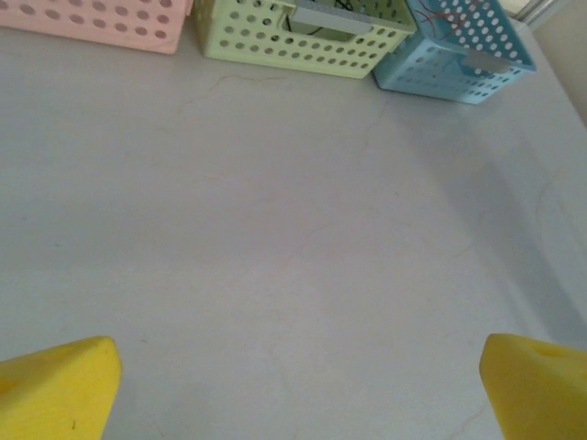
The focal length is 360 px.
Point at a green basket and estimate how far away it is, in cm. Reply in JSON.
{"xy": [343, 38], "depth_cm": 34.9}
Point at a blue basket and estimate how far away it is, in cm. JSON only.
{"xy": [465, 52], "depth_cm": 37.9}
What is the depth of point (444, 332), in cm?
32.4
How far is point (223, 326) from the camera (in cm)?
24.3
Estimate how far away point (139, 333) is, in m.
0.22
